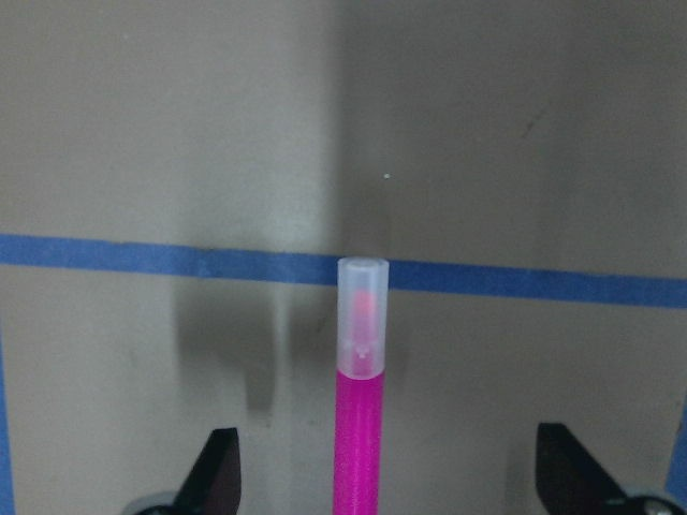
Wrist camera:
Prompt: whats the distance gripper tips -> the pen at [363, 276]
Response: My estimate: 53 mm.

